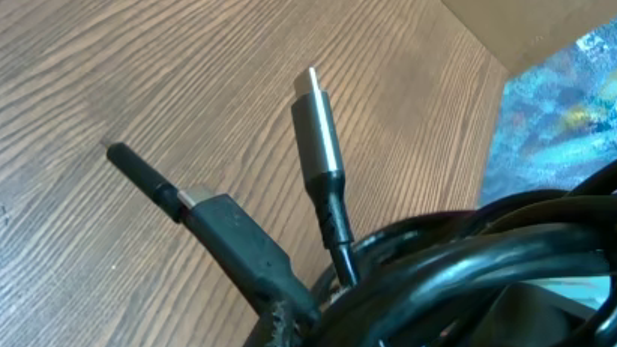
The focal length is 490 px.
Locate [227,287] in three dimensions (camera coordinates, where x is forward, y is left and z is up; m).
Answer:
(0.374, 0.061, -0.086)

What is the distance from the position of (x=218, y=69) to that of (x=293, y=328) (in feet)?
1.280

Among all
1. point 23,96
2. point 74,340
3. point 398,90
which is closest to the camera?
point 74,340

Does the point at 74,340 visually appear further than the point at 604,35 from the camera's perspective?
No

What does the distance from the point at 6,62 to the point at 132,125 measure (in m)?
0.095

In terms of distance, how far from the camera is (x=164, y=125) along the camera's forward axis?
397 mm

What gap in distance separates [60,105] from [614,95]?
0.777 meters

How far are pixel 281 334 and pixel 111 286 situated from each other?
0.285 metres

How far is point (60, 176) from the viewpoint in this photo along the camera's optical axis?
1.108 ft

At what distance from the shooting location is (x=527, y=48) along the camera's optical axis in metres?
0.735

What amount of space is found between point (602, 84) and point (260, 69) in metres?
0.579

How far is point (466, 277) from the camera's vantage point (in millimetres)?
91

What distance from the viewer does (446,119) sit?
2.051 feet

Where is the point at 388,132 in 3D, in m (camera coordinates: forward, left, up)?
(0.548, -0.090, 0.046)

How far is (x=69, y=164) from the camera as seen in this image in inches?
13.57

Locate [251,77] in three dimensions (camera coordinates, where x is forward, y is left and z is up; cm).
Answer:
(46.8, 5.5, 9.3)

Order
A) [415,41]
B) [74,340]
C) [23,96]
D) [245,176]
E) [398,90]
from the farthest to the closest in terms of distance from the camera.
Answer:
[415,41] > [398,90] > [245,176] > [23,96] > [74,340]

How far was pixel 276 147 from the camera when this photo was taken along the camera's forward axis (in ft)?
1.479

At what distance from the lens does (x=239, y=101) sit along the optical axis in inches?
17.66

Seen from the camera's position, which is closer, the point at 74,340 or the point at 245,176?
the point at 74,340

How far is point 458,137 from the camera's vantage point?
62.1 cm

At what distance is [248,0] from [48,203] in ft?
0.955

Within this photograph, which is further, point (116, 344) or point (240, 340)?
point (240, 340)
